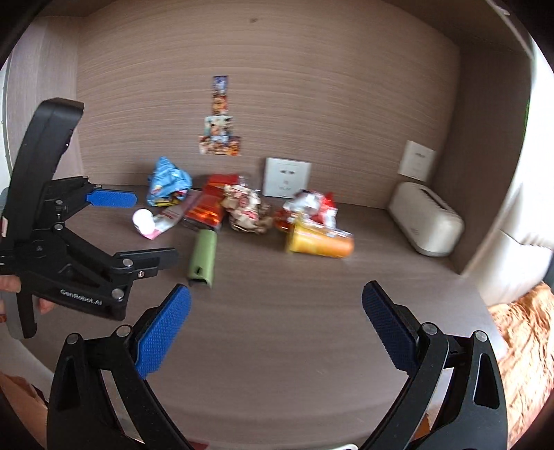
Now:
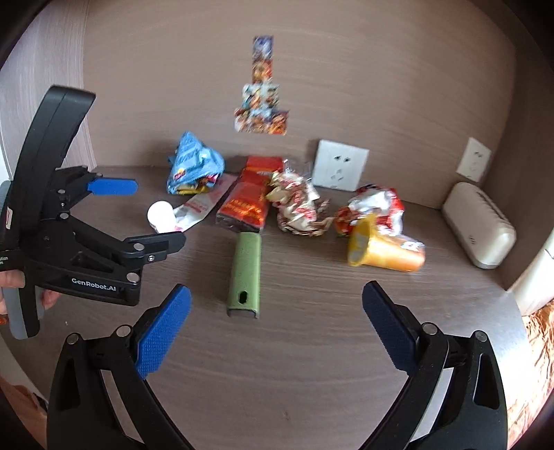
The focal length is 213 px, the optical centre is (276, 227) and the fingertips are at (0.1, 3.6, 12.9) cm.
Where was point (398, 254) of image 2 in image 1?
[327, 242]
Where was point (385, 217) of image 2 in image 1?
[317, 214]
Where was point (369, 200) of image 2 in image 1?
[301, 201]
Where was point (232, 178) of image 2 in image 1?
[198, 192]
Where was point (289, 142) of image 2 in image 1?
[243, 161]
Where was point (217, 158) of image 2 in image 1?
[185, 176]
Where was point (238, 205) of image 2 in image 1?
[198, 211]
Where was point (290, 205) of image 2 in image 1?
[237, 209]
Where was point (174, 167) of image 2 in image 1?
[152, 184]
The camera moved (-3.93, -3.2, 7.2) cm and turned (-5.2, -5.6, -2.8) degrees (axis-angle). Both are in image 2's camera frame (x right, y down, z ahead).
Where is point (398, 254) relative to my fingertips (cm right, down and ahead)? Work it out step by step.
In image 1: (327, 242)
Lens distortion: too large to triangulate
Estimated depth ≈ 20.9 cm
Right of the camera ≈ 13.6 cm
Down from the camera ≈ 3.1 cm
From the fingertips = (right, down, depth) − fingertips = (13.6, 3.1, 20.9) − (0.1, 3.6, 12.9) = (13.5, -0.5, 8.0) cm
Between the fingers? no
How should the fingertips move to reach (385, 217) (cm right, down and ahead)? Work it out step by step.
In image 1: (317, 214)
Lens distortion: too large to triangulate
Estimated depth ≈ 23.9 cm
Right of the camera ≈ 13.5 cm
Down from the camera ≈ -1.2 cm
From the fingertips = (right, down, depth) − fingertips = (13.5, -1.2, 23.9) − (0.1, 3.6, 12.9) = (13.4, -4.8, 11.0) cm
Between the fingers? no
